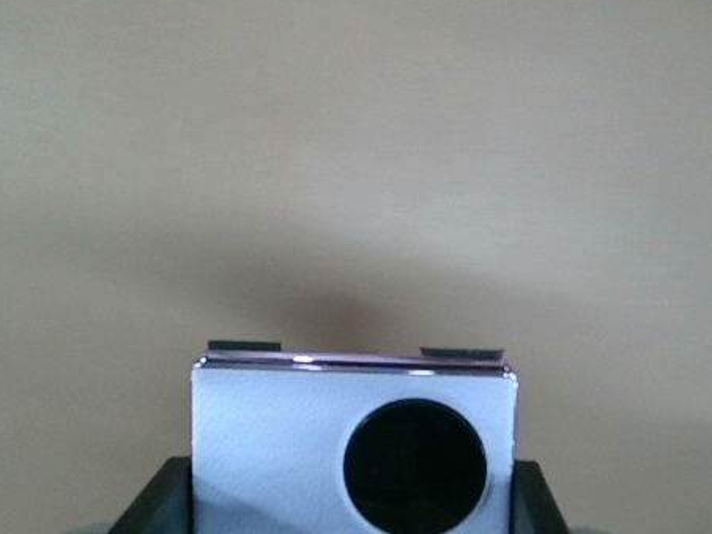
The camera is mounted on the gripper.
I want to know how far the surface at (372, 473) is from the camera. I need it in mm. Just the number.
140
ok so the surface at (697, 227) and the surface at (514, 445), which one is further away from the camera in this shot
surface at (697, 227)
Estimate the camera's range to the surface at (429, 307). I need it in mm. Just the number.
307
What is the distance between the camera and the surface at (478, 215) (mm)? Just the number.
303
